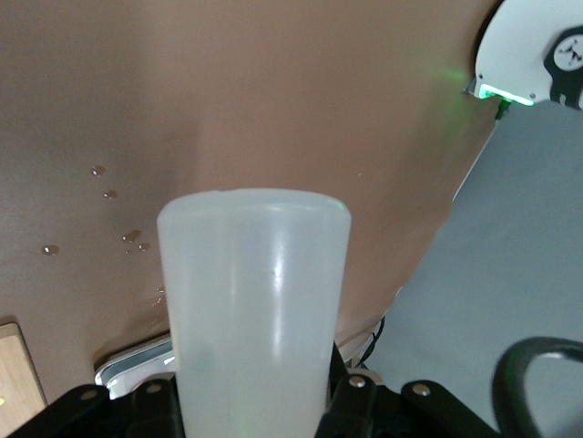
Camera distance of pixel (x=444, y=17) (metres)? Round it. Depth: 0.43 metres.
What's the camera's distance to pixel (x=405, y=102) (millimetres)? Around 492 millimetres.
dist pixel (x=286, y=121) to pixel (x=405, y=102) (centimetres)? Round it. Estimated: 20 centimetres.
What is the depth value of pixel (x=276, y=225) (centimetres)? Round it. 10 centimetres, roughly.
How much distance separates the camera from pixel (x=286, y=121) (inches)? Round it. I'd estimate 15 inches.
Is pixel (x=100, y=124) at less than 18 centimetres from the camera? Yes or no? No.
